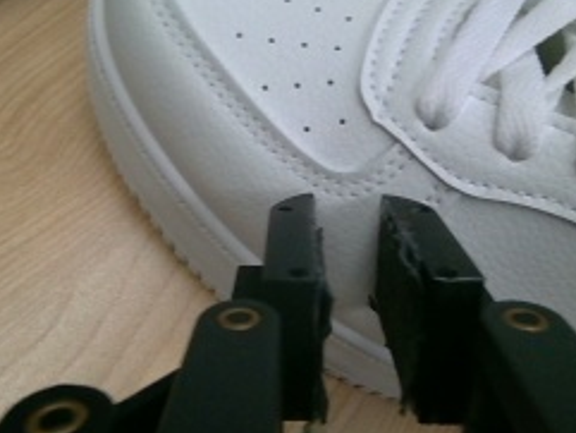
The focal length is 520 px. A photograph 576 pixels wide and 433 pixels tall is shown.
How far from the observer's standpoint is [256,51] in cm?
11.2

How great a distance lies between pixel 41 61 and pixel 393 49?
111mm

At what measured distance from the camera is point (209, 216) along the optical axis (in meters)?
0.12

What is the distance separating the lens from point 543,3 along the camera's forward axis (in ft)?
0.36

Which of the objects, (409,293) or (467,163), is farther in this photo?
(467,163)

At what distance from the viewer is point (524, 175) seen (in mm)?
97

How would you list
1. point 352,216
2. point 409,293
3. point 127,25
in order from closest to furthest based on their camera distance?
point 409,293, point 352,216, point 127,25

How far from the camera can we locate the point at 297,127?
109 millimetres

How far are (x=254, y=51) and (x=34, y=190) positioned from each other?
0.250 ft

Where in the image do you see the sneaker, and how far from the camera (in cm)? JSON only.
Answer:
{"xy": [507, 89], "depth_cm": 10.0}

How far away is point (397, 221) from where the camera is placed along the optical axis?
0.09 m

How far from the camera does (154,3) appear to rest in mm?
117

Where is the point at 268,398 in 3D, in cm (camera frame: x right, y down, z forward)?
(-0.2, 2.0, 5.6)

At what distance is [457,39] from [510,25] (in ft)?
0.04

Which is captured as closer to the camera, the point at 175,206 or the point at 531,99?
the point at 531,99

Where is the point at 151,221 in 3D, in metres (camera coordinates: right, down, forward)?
(-0.037, 0.001, 0.142)

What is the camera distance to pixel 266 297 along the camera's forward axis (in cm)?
7.2
